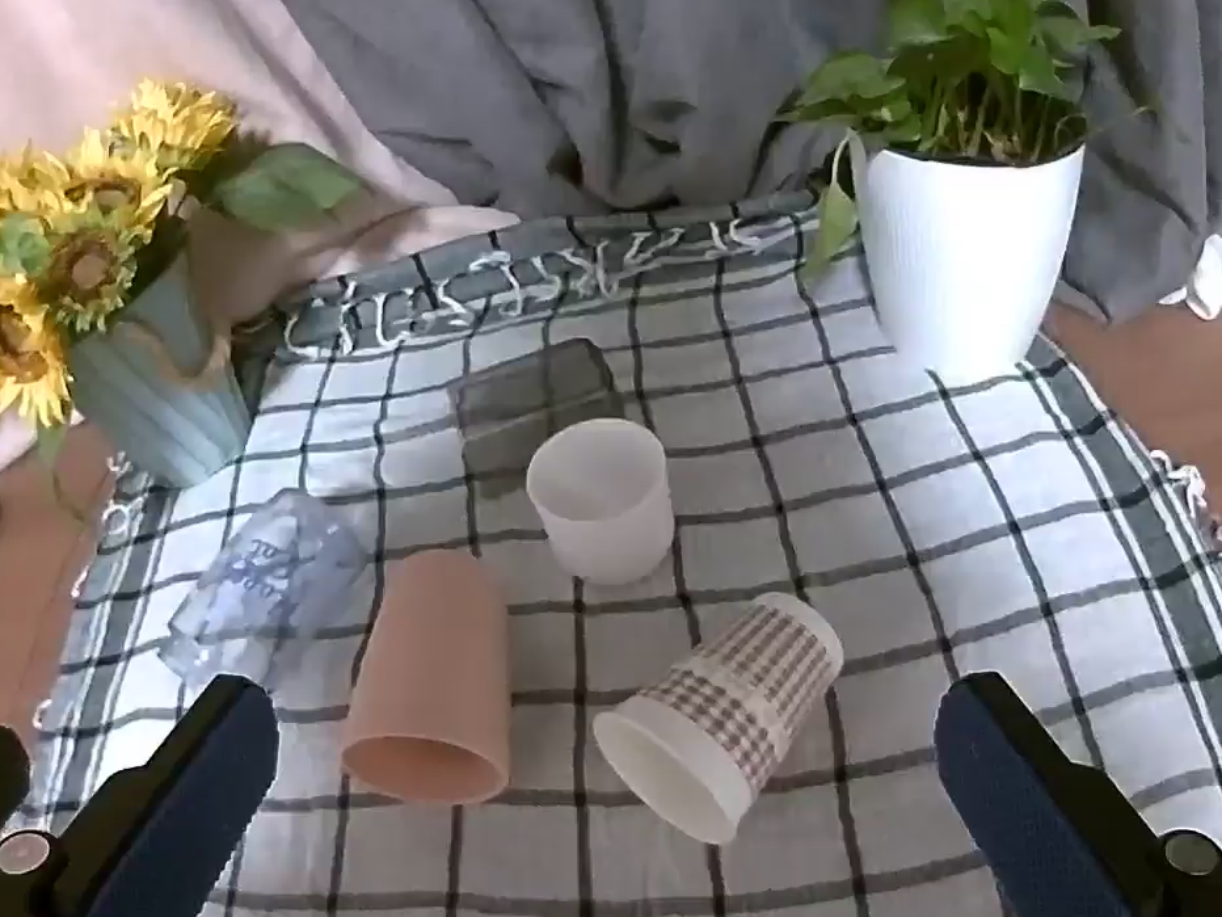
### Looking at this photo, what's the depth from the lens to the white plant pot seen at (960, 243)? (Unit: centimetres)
39.3

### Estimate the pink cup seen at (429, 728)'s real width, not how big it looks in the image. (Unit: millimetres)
65

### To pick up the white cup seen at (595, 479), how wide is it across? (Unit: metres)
0.063

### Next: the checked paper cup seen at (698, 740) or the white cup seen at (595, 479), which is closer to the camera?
checked paper cup

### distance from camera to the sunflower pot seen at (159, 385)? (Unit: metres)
0.482

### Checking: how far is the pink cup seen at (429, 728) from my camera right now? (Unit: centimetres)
30.3

